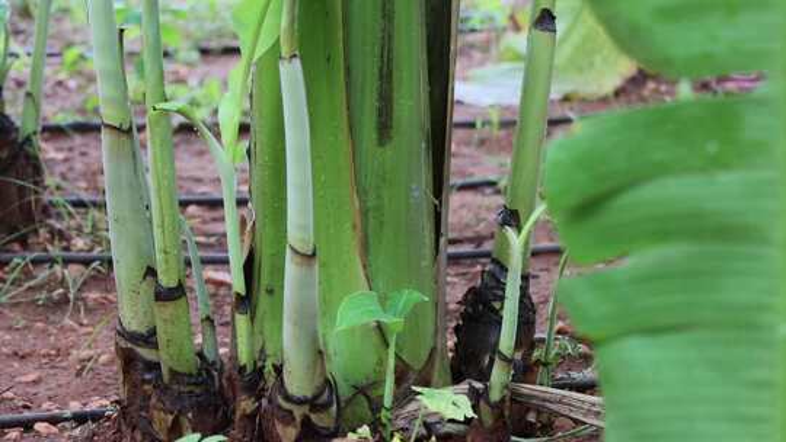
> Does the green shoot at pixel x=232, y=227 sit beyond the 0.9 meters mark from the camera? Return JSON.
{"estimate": true}
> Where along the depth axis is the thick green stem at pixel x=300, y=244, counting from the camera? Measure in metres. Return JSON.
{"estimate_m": 2.23}
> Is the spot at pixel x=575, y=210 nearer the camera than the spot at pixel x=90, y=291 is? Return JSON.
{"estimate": true}
